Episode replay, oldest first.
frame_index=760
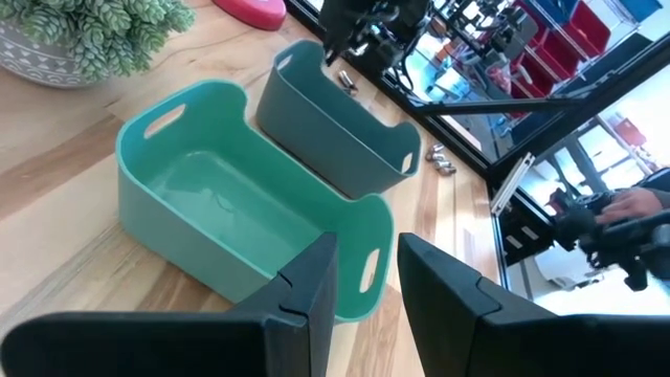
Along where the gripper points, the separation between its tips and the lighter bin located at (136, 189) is 8.0 cm.
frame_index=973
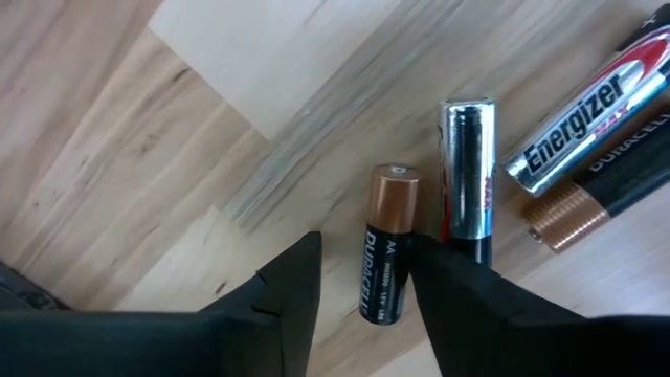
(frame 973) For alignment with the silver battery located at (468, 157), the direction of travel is right.
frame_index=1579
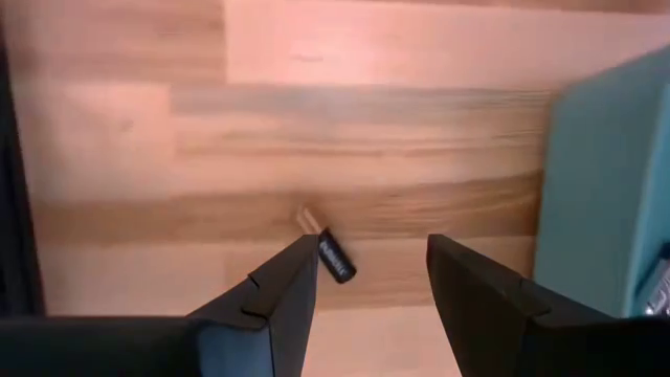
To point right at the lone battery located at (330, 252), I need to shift 1.4 cm left and 3.8 cm down.
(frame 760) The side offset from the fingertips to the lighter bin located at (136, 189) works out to 12.3 cm left.
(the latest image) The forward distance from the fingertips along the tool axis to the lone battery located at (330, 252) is 6.5 cm.
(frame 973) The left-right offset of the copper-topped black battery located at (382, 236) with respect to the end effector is 0.2 cm right.
